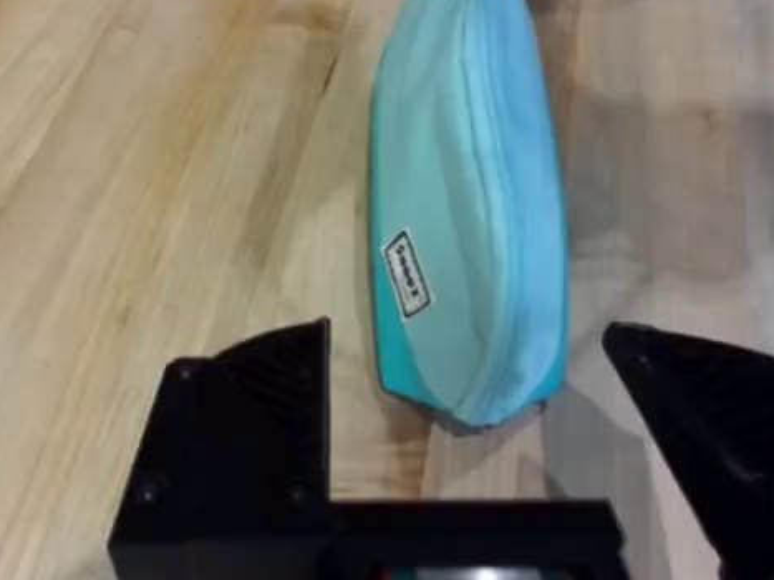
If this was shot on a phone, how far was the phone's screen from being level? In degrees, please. 26
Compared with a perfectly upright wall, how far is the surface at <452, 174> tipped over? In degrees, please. 24
